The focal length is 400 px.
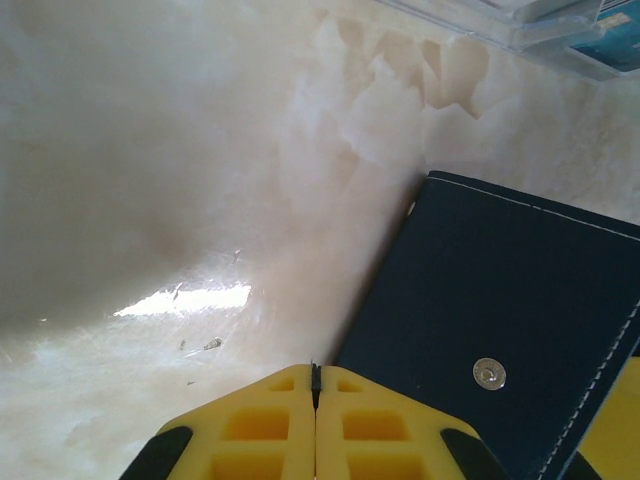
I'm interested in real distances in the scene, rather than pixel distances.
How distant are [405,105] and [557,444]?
112mm

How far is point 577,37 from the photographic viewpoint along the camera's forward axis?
0.143 m

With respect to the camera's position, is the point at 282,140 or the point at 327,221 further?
the point at 327,221

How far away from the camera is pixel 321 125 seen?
118 mm

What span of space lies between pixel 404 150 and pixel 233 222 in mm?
69

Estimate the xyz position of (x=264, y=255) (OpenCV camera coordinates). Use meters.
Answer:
(-0.015, 0.004, 0.122)

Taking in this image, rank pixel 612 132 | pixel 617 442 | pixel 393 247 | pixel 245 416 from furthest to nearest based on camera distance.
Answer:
pixel 612 132 → pixel 393 247 → pixel 617 442 → pixel 245 416

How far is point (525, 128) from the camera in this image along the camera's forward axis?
0.185m

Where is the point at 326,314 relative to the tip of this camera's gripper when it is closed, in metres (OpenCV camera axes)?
(0.004, -0.007, 0.055)

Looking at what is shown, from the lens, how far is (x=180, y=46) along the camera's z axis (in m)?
0.089

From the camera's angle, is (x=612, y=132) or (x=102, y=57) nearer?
(x=102, y=57)

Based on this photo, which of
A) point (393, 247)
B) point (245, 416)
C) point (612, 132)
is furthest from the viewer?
point (612, 132)

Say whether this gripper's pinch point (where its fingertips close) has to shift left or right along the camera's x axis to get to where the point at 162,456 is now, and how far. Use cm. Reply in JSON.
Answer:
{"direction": "left", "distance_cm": 2.3}

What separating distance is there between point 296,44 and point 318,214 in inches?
1.99

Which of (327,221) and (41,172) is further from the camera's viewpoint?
(327,221)

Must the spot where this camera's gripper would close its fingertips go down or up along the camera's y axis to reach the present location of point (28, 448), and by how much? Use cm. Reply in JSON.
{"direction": "down", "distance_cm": 1.8}

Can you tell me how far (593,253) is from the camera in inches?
4.34

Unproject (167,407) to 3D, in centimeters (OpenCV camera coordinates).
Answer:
(-4.5, 5.1, 12.1)

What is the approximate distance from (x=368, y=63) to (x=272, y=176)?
0.151 feet

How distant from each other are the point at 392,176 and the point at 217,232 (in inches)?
2.69

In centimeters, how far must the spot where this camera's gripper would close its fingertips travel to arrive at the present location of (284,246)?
4.7

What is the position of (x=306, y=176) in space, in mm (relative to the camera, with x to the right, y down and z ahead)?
(-2, -21, 121)

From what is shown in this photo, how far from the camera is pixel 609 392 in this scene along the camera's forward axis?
10.2cm

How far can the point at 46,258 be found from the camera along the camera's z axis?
0.088 m

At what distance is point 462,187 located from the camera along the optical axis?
139 mm

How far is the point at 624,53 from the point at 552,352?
0.146m

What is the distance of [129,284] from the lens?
0.331 ft
